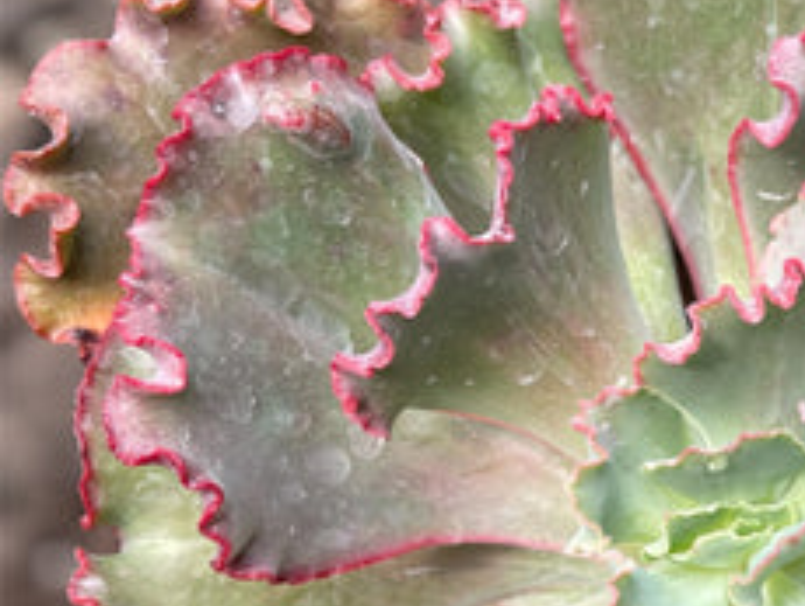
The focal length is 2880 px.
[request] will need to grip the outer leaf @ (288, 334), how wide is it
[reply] The physical width of the outer leaf @ (288, 334) comes out to 2.7 inches.
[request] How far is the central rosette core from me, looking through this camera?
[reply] Seen from the camera, the central rosette core lies at a depth of 15.9 inches.
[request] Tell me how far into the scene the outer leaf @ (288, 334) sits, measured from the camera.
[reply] The camera sees the outer leaf @ (288, 334) at a depth of 15.5 inches.
